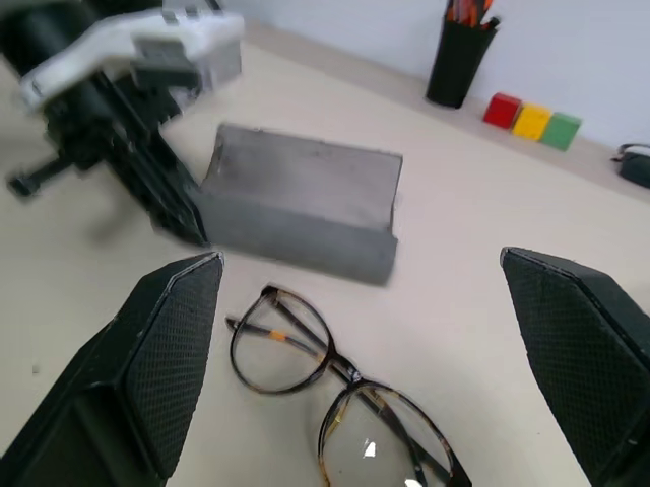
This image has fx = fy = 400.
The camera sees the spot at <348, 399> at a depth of 189 mm.
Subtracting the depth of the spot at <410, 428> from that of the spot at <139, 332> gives -121 mm.
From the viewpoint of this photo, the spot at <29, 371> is 173 mm away.
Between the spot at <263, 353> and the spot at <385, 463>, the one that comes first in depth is the spot at <385, 463>.
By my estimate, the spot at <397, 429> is 182 mm from the camera.
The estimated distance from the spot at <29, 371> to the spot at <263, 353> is 101 mm.
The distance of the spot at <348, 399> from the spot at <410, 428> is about 31 mm.
